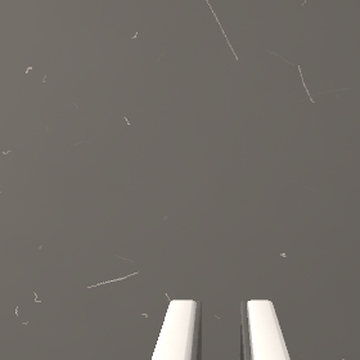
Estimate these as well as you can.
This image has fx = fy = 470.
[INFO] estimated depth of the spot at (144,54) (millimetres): 206
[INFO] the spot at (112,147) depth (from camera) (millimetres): 218
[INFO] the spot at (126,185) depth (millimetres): 222
